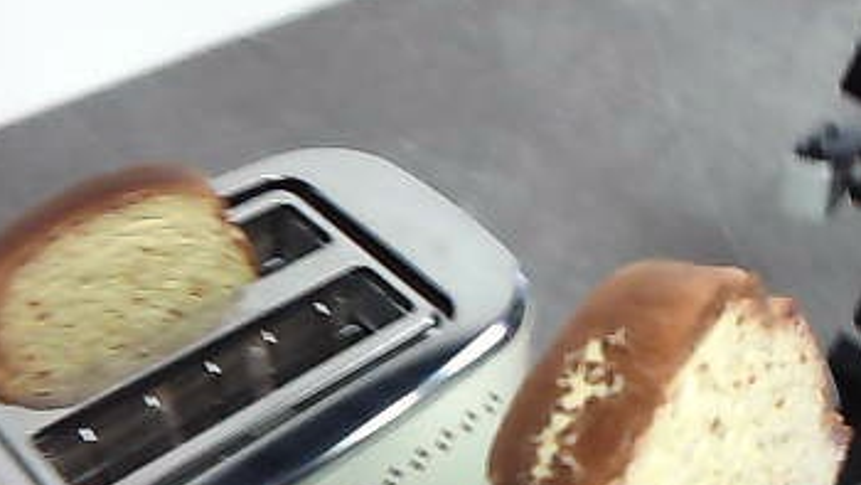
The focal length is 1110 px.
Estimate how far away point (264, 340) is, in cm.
42.4
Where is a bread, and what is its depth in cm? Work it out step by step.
Pixel: (124, 269)
Edge pixels: (54, 198), (145, 364)
Span in pixels = sqrt((145 - 54)**2 + (364 - 198)**2) = 189 px
True span ~ 6.7 cm
Distance from the camera = focal length * true span / span in pixels = 1110 * 6.7 / 189 = 39.3 cm
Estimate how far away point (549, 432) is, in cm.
12.8
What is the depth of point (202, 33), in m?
0.87
